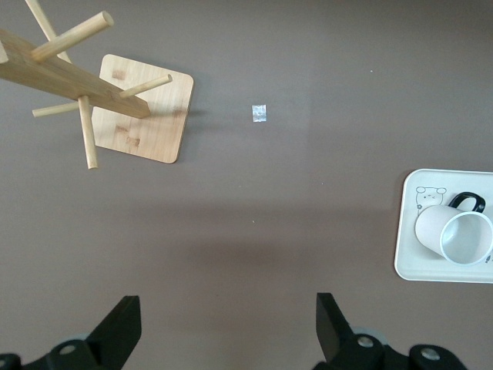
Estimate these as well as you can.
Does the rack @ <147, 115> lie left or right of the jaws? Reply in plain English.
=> Confirmed: left.
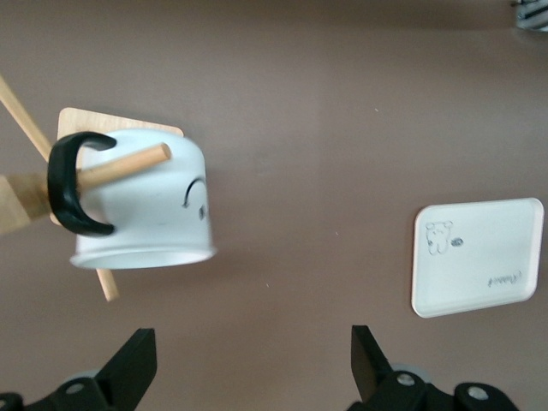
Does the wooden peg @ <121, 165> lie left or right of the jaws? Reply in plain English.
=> Confirmed: left.
